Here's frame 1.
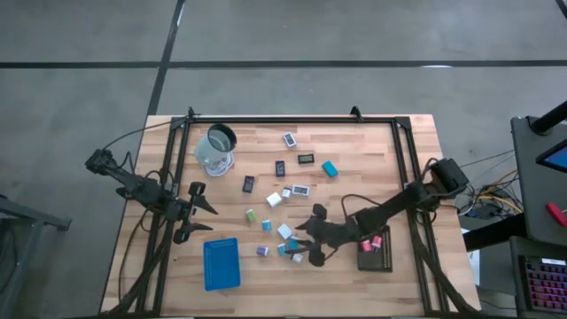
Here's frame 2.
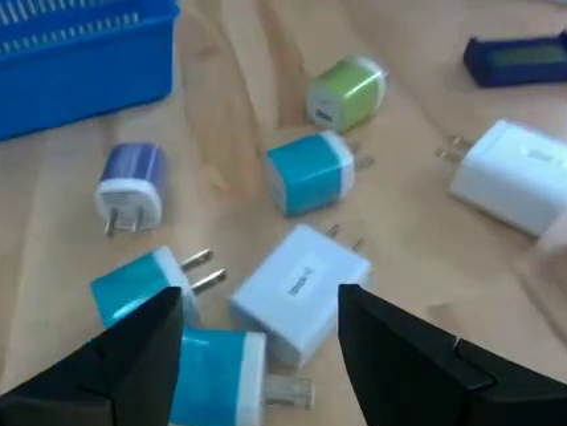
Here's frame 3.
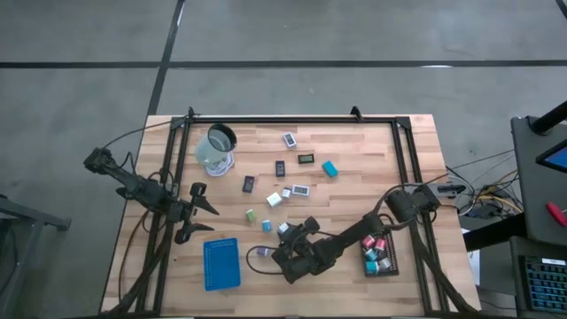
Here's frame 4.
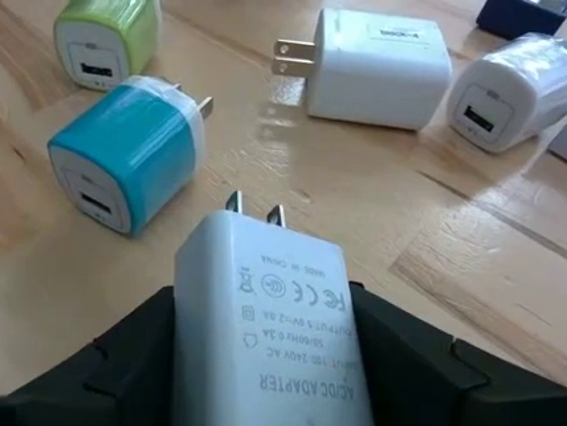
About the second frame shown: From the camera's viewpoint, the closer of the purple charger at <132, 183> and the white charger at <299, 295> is the white charger.
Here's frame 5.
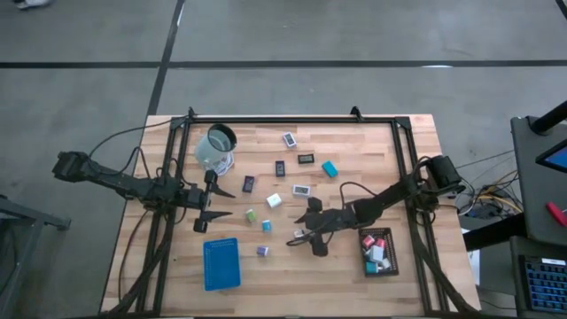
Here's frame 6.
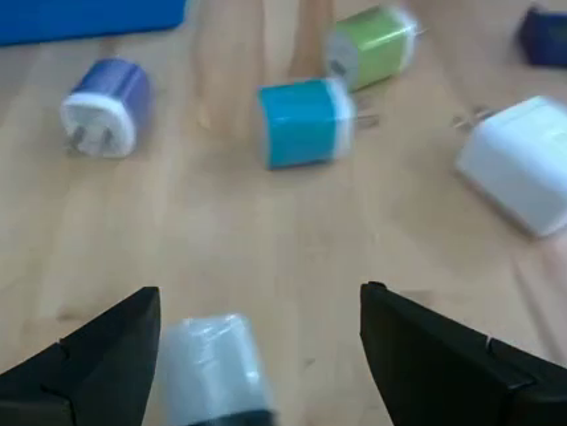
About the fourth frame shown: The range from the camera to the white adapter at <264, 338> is 8 cm.
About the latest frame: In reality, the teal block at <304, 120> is 4 cm wide.
